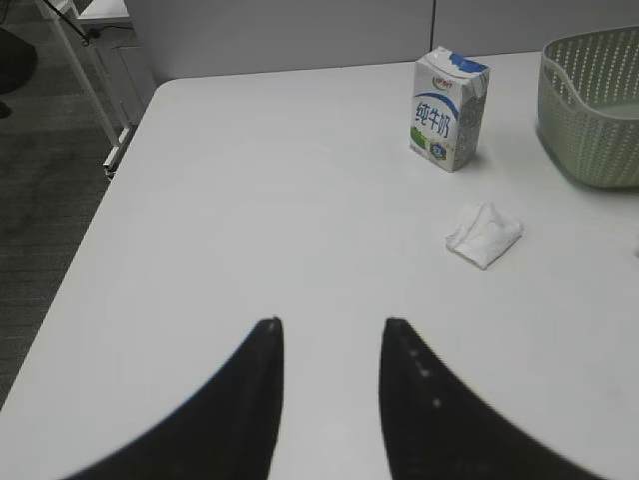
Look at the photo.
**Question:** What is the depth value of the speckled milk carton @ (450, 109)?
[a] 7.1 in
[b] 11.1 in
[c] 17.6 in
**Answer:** [c]

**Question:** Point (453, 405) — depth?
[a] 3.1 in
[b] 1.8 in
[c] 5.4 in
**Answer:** [a]

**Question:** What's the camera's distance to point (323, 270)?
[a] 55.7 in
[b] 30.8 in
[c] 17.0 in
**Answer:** [c]

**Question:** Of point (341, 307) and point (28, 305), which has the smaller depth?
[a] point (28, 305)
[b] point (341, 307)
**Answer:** [b]

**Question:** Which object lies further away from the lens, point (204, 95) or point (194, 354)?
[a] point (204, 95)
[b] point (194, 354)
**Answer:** [a]

